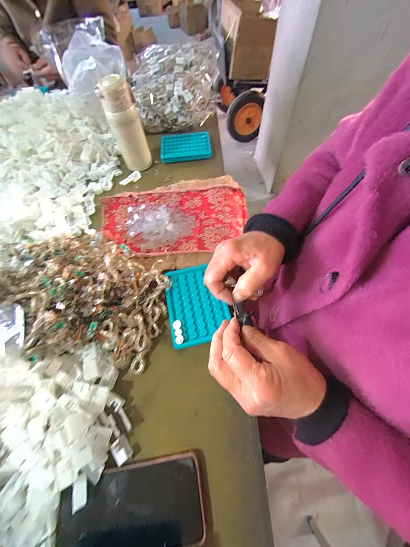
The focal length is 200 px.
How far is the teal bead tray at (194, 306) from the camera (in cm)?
34.1
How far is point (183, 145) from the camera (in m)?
0.54
